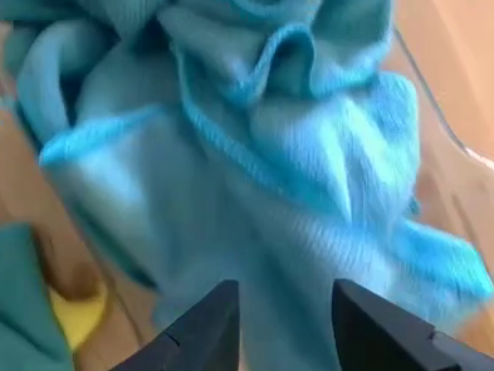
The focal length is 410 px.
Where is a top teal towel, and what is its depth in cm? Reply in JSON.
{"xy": [218, 118], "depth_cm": 14.4}
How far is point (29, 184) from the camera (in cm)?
24.9
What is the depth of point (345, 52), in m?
0.160
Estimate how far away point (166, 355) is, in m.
0.066
